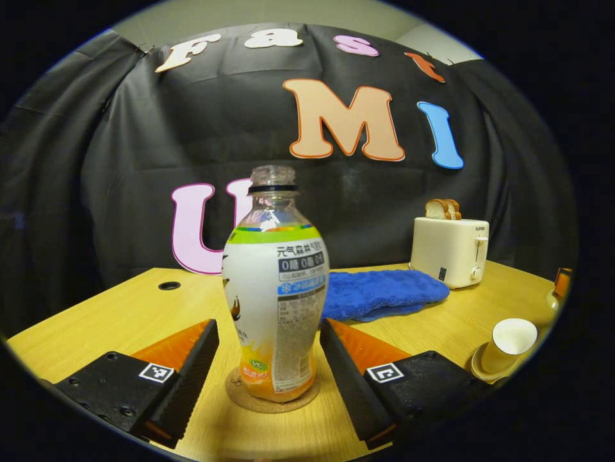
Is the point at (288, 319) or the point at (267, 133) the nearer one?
The point at (288, 319).
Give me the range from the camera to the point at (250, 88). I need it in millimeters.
Around 448 millimetres.
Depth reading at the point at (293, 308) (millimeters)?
Around 88 millimetres.
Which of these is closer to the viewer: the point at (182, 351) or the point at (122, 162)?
The point at (182, 351).
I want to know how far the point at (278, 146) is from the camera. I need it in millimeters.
Around 494 millimetres.
